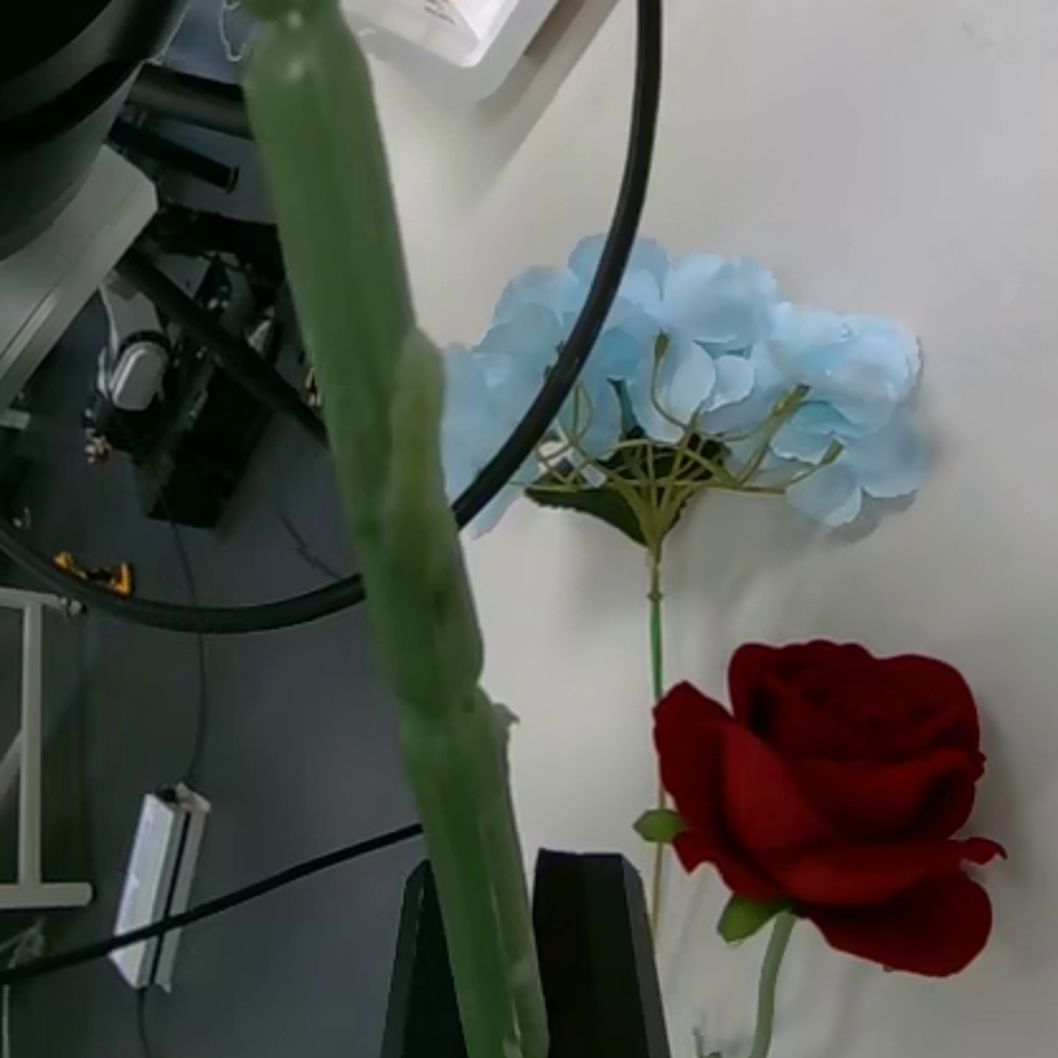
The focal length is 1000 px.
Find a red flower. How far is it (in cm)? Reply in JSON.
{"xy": [848, 792], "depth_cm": 24.0}
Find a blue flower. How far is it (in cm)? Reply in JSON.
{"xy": [696, 374], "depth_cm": 31.6}
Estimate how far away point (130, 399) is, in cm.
261.8
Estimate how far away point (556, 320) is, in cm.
29.5
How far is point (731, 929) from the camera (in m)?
0.249
